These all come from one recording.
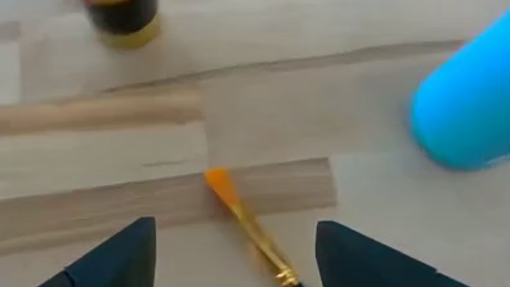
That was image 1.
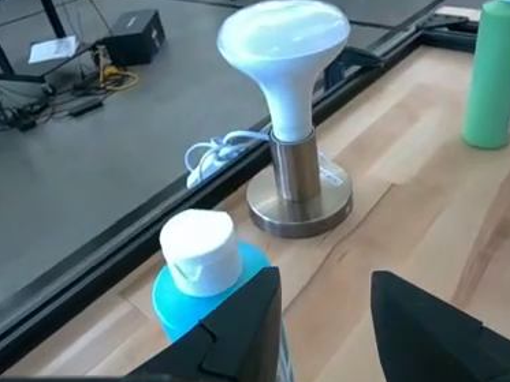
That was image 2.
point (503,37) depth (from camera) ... 370 millimetres
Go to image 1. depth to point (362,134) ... 196 millimetres
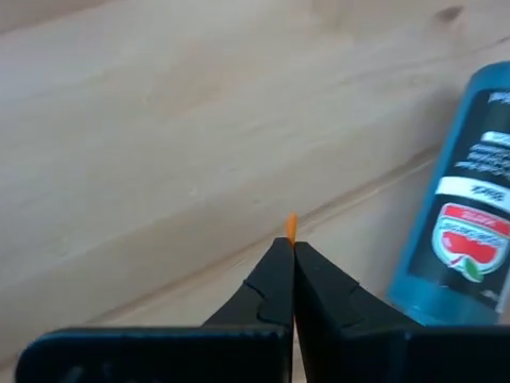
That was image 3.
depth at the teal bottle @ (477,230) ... 150 millimetres
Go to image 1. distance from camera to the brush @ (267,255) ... 175 millimetres
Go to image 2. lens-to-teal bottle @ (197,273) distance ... 157 millimetres
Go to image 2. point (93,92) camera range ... 2782 millimetres
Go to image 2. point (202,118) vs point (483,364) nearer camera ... Point (483,364)
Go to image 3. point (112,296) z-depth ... 165 millimetres
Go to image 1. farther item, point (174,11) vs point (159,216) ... Point (174,11)
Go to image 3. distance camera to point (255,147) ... 181 millimetres
